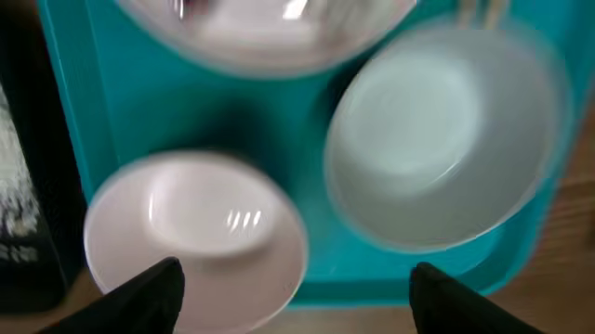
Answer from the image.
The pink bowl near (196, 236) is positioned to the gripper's left.
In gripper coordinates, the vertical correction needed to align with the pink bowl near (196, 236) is 6.3 cm down.
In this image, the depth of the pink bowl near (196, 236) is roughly 21.0 cm.
